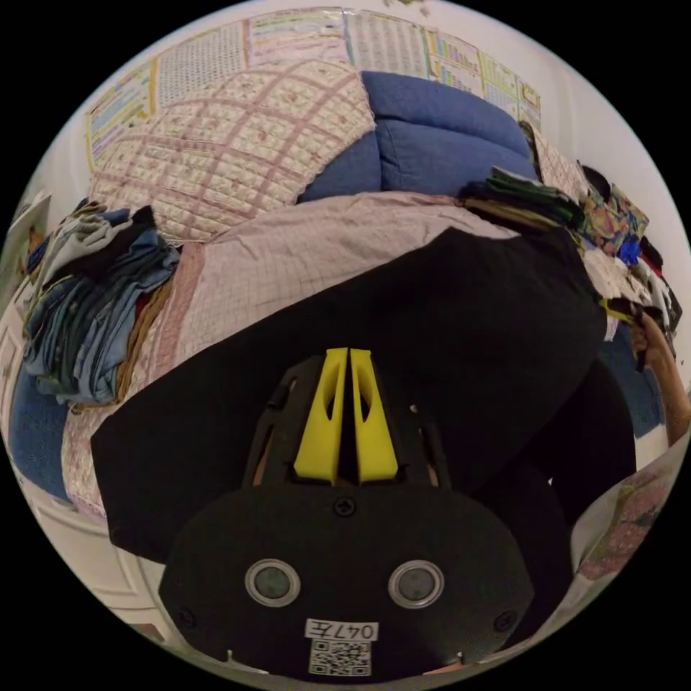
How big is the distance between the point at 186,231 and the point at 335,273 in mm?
634

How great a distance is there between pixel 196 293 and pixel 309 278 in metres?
0.314

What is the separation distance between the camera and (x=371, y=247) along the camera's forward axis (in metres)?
0.484

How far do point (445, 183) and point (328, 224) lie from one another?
2.082 ft

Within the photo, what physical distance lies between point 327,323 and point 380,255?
28.5cm

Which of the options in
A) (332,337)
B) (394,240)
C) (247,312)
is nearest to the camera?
(332,337)

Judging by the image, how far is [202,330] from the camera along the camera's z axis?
0.354m

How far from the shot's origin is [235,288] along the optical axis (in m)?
0.422

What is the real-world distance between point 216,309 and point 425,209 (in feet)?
2.697

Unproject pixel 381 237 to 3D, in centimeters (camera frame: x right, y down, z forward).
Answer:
(9.2, -32.8, 51.9)

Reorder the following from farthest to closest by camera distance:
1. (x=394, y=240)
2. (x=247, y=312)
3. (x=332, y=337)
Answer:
(x=394, y=240)
(x=247, y=312)
(x=332, y=337)

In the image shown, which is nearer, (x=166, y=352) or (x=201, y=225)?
(x=166, y=352)

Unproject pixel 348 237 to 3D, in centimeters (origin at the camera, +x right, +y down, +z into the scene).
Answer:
(-0.2, -32.7, 52.2)

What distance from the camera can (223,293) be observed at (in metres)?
0.418

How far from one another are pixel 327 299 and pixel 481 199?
2.989 ft

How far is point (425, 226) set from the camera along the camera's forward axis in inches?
22.45

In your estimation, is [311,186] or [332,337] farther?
[311,186]

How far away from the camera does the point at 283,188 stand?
1.852 ft

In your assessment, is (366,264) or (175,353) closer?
(175,353)

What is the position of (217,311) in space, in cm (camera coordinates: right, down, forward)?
(-28.9, -9.1, 38.4)

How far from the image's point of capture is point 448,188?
690 mm

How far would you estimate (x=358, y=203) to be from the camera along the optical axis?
2.147ft

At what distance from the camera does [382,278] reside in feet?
1.089
